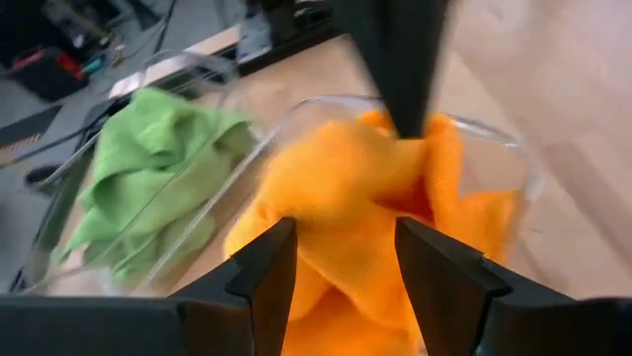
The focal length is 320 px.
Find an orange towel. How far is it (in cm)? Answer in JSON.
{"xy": [352, 178], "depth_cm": 12.5}
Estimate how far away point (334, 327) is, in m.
0.173
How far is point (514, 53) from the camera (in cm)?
31.6
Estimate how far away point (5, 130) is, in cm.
333.3
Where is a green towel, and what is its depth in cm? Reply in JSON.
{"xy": [174, 143], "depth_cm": 29.5}
